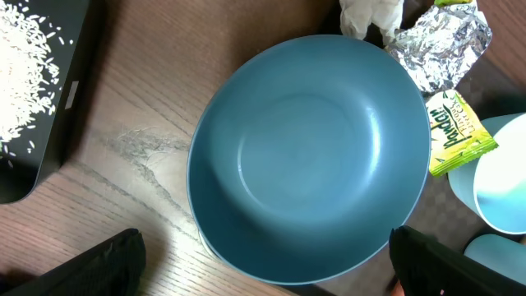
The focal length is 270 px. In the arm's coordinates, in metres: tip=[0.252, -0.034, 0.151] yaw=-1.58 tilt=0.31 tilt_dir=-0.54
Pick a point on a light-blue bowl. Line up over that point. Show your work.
Light-blue bowl: pixel (309, 159)
Where the gripper would land: (237, 156)
Gap right in the picture ≈ 0.069 m
Gap up in the picture ≈ -0.007 m
Picture right, in the arm's axes = (cos(yaw), sin(yaw)) = (cos(-1.58), sin(-1.58)) = (-0.009, -1.000)
Picture up, in the arm's axes = (-sin(yaw), cos(yaw)) = (1.000, -0.009)
Move = gap right × picture right + gap up × picture up = 0.069 × (-0.009, -1.000) + (-0.007) × (1.000, -0.009) = (-0.008, -0.069) m
Target = tip + move = (0.252, -0.034) + (-0.008, -0.069) = (0.244, -0.103) m
Length of the move = √((-0.008)² + (-0.069)²) = 0.069 m
Lined up to begin with (within 0.02 m)? 0.069 ≥ 0.02, so no
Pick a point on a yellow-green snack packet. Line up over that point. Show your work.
Yellow-green snack packet: pixel (463, 140)
Where the gripper would land: (237, 156)
Gap right in the picture ≈ 0.195 m
Gap up in the picture ≈ 0.016 m
Picture right, in the arm's axes = (cos(yaw), sin(yaw)) = (cos(-1.58), sin(-1.58)) = (-0.009, -1.000)
Picture up, in the arm's axes = (-sin(yaw), cos(yaw)) = (1.000, -0.009)
Move = gap right × picture right + gap up × picture up = 0.195 × (-0.009, -1.000) + 0.016 × (1.000, -0.009) = (0.014, -0.195) m
Target = tip + move = (0.252, -0.034) + (0.014, -0.195) = (0.266, -0.229) m
Length of the move = √(0.014² + (-0.195)²) = 0.196 m
Lined up to begin with (within 0.02 m)? 0.196 ≥ 0.02, so no
